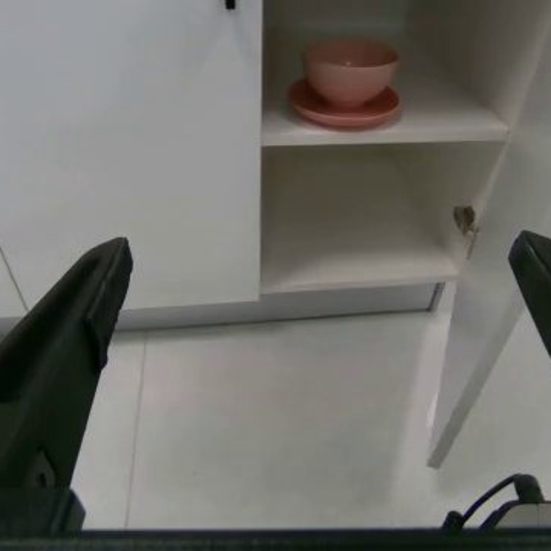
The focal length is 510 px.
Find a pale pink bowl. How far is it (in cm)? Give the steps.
Location: (337, 71)
Edge pixels: (306, 73), (394, 73)
Apparent size = 394 - 306 = 88 px
Physical size: about 12.5 cm
Distance from the camera = focal length * physical size / apparent size = 510 * 12.5 / 88 = 72.4 cm
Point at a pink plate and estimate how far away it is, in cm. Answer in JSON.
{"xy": [363, 117], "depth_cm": 72.3}
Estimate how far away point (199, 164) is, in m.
0.688
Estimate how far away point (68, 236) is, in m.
0.733
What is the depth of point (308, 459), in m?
0.777
